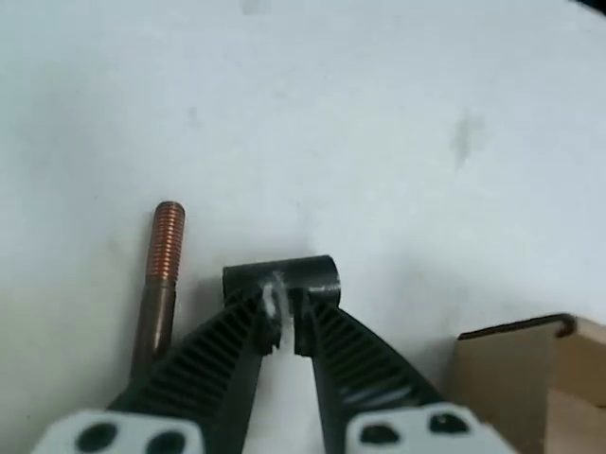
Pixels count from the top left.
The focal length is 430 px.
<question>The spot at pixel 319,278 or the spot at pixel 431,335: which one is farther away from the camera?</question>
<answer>spot at pixel 431,335</answer>
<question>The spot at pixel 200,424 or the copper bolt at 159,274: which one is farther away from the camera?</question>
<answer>copper bolt at 159,274</answer>
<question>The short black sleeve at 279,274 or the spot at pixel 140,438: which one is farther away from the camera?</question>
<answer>short black sleeve at 279,274</answer>
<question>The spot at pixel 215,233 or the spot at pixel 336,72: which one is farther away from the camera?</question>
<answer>spot at pixel 336,72</answer>
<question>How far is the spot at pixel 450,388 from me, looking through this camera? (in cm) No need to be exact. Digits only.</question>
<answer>14</answer>
